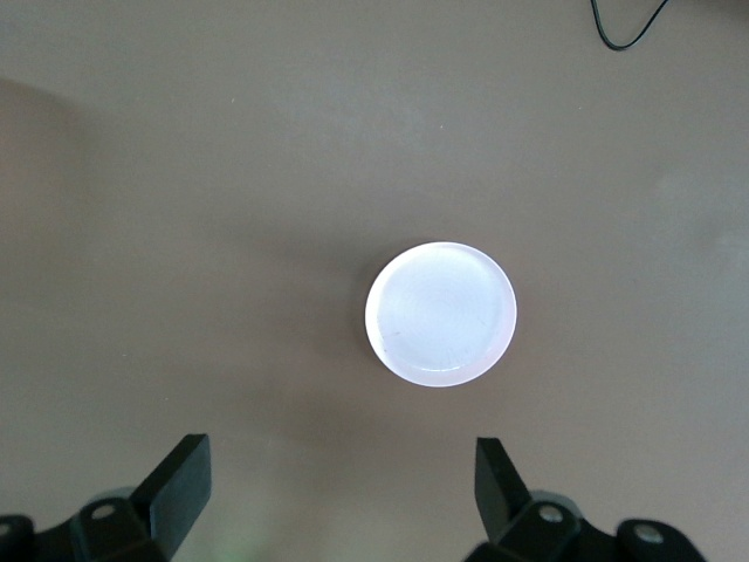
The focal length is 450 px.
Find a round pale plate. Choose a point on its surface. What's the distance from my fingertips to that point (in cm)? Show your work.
Where the fingertips would meet: at (347, 447), depth ≈ 16.4 cm
Round pale plate: at (440, 313), depth ≈ 56.6 cm
Forward = object depth - fingertip depth = 56.6 - 16.4 = 40.2 cm
Right of the fingertips ≈ 9.0 cm
Down from the fingertips ≈ -2.2 cm
Straight-line distance = √(forward² + right² + down²) = √(40.2² + 9.0² + (-2.2)²) = 41.3 cm
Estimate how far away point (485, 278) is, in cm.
55.2
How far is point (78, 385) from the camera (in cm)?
59.4
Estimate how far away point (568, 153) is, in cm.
52.9
